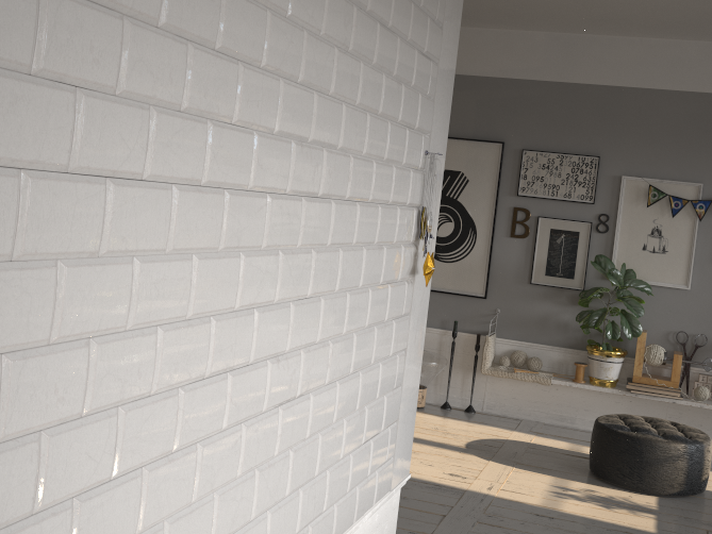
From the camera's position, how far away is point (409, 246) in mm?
3027

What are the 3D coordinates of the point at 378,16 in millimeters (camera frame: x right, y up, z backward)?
(59, 658, -2447)

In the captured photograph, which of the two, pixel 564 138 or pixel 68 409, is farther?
pixel 564 138

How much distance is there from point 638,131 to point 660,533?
126 inches

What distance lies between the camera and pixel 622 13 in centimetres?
620

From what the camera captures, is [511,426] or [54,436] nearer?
[54,436]

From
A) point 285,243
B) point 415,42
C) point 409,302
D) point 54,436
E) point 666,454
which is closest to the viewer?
point 54,436

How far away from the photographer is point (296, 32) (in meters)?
1.96

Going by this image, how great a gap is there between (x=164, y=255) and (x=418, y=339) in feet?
5.92

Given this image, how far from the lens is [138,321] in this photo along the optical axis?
154 centimetres

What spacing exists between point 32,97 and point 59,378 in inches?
15.7

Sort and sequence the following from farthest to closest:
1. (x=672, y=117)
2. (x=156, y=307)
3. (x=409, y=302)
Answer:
(x=672, y=117) > (x=409, y=302) > (x=156, y=307)

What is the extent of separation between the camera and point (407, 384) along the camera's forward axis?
322 centimetres

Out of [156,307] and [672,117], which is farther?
[672,117]

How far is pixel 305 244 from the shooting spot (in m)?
2.17

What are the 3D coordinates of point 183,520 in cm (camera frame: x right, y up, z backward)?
(-32, -47, -178)

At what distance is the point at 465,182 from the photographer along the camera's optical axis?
24.2 ft

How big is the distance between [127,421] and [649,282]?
5.98 m

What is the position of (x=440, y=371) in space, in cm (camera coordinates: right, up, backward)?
(65, -80, -724)

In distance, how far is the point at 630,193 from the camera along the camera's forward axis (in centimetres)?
697

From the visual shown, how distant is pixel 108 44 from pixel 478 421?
237 inches

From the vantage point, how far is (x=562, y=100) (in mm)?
7128

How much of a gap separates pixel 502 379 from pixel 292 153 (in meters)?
5.59
